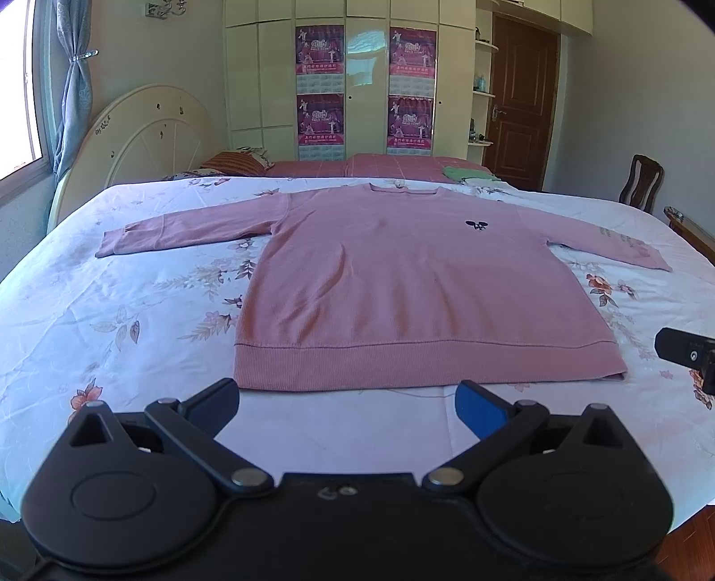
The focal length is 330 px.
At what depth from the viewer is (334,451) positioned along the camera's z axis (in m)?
0.24

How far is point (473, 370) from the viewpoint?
306 mm

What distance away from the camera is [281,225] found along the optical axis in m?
0.56

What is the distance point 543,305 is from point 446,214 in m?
0.29

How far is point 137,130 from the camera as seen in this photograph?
112.4cm

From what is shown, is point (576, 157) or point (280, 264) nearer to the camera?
point (280, 264)

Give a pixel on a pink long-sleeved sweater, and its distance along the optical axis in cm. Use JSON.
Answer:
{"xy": [402, 286], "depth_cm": 40.9}

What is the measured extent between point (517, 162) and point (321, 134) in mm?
2066

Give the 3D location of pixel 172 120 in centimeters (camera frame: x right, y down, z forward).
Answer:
(-96.6, -97.8, 141.5)

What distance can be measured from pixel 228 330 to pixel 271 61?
8.574 feet

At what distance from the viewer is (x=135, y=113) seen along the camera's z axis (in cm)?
107.9

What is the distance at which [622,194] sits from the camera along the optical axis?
1.92m

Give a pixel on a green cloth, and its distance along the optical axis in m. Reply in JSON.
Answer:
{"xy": [469, 173], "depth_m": 1.753}

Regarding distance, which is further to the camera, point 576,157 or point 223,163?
point 576,157

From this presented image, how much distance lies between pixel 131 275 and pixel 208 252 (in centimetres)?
13.9

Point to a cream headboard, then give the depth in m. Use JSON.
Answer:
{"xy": [148, 143], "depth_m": 1.231}

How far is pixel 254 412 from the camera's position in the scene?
0.890 ft

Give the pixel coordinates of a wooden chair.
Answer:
[644, 181]

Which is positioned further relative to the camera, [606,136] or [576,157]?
[576,157]

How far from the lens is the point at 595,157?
2229 mm

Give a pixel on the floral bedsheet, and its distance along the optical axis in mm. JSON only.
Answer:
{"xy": [134, 322], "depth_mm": 361}

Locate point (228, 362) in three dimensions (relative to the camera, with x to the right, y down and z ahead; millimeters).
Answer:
(-125, 63, 318)
